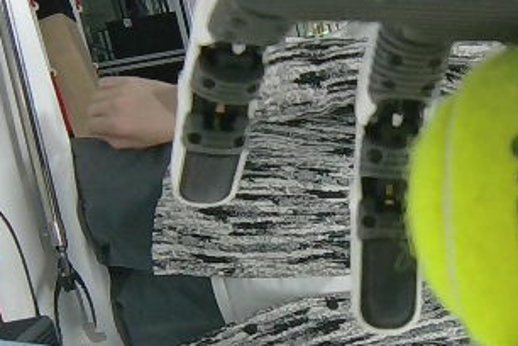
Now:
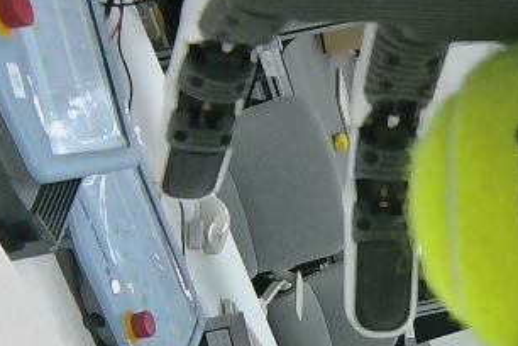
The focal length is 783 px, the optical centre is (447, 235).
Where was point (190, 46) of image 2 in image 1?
moved
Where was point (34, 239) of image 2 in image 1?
out of view
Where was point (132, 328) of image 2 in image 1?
out of view
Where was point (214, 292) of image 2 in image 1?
out of view
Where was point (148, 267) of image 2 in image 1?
out of view
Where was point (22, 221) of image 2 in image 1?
out of view
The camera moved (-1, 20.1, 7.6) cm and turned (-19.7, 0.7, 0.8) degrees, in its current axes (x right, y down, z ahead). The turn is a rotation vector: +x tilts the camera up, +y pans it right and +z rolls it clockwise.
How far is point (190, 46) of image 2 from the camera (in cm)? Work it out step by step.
In image 1: it moved, so can't triangulate
Depth ≈ 17.2 cm
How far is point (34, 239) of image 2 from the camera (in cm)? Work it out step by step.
In image 1: out of view, so can't triangulate
Depth ≈ 62.5 cm
